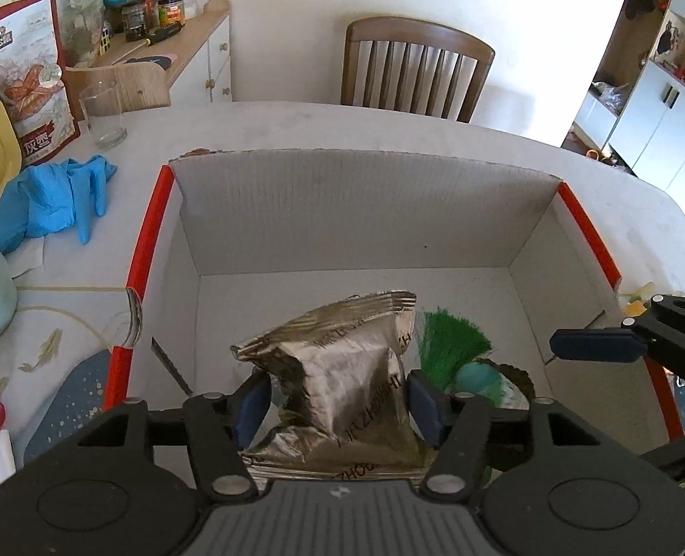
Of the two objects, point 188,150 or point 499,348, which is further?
point 188,150

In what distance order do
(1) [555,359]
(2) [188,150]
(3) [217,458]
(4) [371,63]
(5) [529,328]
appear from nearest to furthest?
(3) [217,458]
(1) [555,359]
(5) [529,328]
(2) [188,150]
(4) [371,63]

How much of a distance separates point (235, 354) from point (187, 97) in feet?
1.974

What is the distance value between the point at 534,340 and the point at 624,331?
134 mm

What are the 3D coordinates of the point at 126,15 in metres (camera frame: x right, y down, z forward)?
(-0.487, -0.603, 0.556)

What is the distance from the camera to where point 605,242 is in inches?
15.12

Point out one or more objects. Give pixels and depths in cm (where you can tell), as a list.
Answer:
- glass (102, 112)
- green hair (450, 351): 25.9 cm
- wooden chair (416, 64): 96.7 cm
- crumpled silver foil snack bag (338, 385): 12.7 cm

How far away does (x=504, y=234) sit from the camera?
0.281 metres

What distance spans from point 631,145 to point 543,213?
8.773ft

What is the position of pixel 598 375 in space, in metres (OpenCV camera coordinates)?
(0.177, 0.065, 0.200)

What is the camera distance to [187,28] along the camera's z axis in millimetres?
647

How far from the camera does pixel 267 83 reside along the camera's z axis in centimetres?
103.0

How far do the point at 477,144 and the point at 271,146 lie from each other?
279 millimetres

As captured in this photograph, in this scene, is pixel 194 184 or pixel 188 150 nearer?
pixel 194 184

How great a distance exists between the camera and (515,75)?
1.045m

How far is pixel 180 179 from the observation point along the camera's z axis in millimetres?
205

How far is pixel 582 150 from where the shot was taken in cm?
229.0

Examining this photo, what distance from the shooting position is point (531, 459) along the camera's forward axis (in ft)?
0.203
